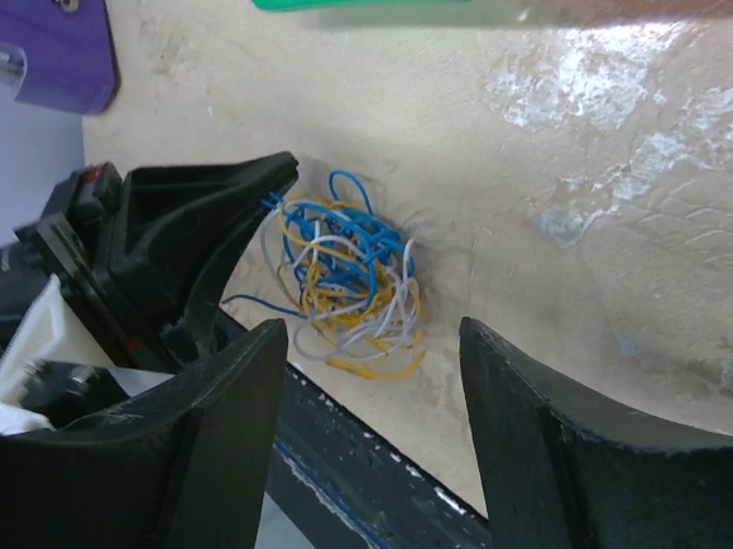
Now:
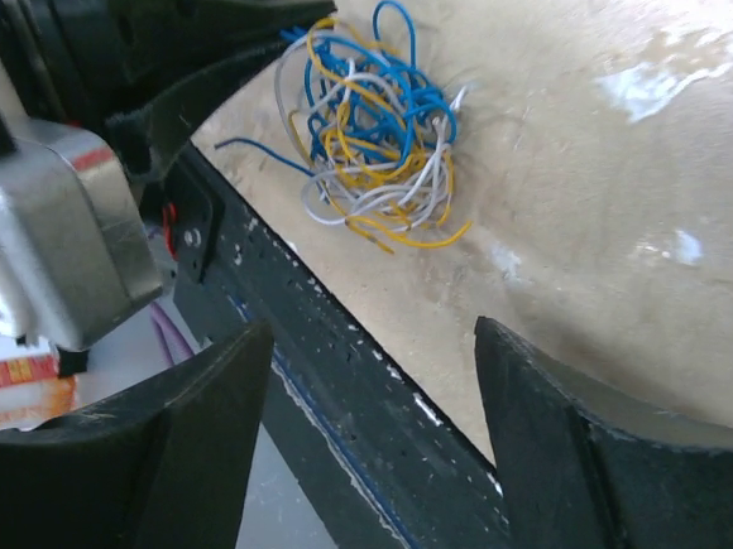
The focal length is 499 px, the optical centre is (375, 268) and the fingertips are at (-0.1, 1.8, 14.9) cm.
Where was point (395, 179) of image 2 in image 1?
[367, 317]
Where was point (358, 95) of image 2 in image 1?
[324, 253]
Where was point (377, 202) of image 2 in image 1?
[355, 338]
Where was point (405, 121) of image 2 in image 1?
[366, 266]
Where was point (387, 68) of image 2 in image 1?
[347, 223]
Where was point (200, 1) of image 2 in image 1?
[199, 209]
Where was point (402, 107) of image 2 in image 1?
[363, 254]
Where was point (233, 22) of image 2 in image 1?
[224, 211]
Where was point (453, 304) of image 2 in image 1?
[451, 407]
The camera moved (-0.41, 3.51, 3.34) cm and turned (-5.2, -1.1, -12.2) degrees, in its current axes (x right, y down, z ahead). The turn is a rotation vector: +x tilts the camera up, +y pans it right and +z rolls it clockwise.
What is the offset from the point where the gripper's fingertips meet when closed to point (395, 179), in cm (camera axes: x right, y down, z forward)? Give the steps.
Match in image 1: (367, 317)
Lens distortion: small
With the camera's turn undone = (367, 317) rotated by (5.2, 1.1, 12.2) degrees = (371, 270)
Parallax in y = 270 - 179 = 91 px
Pixels from centre = 270 - 268 = 2 px
Depth = (focal length × move down - pixels from centre × move ahead) / parallax = (499 × 3.51 - 2 × 3.34) / 91 = (1751.49 - 6.68) / 91 = 1744.81 / 91 = 19.2 cm
Right of the camera = (x - centre x) × depth / focal length = (395 - 375) × 19.2 / 499 = 0.8 cm
Down from the camera = (y - centre y) × depth / focal length = (179 - 268) × 19.2 / 499 = -3.4 cm
From the fingertips = (right, down, depth) - fingertips = (0.8, -3.4, 19.2) - (-0.1, 1.8, 14.9) = (0.9, -5.2, 4.3) cm
Between the fingers? no
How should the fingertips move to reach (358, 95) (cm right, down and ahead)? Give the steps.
Match in image 1: (324, 253)
Lens distortion: small
With the camera's turn undone = (324, 253) rotated by (5.2, 1.1, 12.2) degrees = (342, 198)
Parallax in y = 198 - 95 = 103 px
Pixels from centre = 198 - 268 = -70 px
Depth = (focal length × move down - pixels from centre × move ahead) / parallax = (499 × 3.51 - (-70) × 3.34) / 103 = (1751.49 - (-233.8)) / 103 = 1985.29 / 103 = 19.3 cm
Right of the camera = (x - centre x) × depth / focal length = (358 - 375) × 19.3 / 499 = -0.7 cm
Down from the camera = (y - centre y) × depth / focal length = (95 - 268) × 19.3 / 499 = -6.7 cm
From the fingertips = (right, down, depth) - fingertips = (-0.7, -6.7, 19.3) - (-0.1, 1.8, 14.9) = (-0.6, -8.5, 4.4) cm
Between the fingers? no
